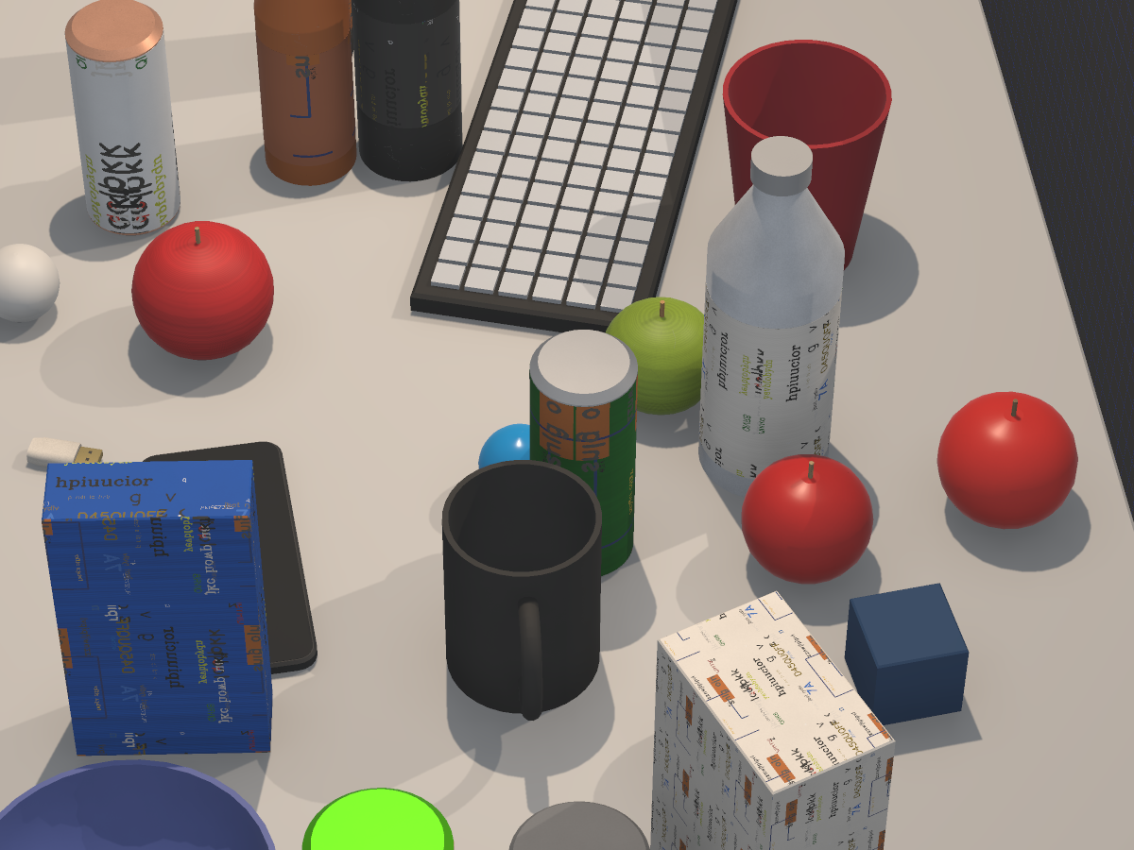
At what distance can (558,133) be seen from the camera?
1.999m

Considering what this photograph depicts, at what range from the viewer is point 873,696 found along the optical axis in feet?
5.563

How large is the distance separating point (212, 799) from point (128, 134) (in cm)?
44.2

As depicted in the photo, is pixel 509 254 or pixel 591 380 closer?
pixel 591 380

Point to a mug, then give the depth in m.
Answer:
(518, 615), 1.665 m

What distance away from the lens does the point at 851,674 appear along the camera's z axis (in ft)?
5.684

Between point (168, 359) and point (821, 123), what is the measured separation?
15.12 inches

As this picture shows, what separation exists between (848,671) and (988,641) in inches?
2.93

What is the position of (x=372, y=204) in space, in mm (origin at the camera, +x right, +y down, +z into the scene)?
(-110, -125, 1981)

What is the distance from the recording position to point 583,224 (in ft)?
6.381

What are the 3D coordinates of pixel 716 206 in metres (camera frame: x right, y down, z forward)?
(0.085, -0.124, 1.981)

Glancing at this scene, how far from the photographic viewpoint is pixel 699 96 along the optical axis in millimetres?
2027

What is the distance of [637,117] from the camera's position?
2.010 m

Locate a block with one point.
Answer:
[906,654]

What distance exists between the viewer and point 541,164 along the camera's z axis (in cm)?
198.0

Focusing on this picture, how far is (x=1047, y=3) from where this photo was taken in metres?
2.253

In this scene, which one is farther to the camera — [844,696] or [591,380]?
[591,380]

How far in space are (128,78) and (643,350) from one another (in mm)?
318

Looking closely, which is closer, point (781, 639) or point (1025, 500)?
point (781, 639)
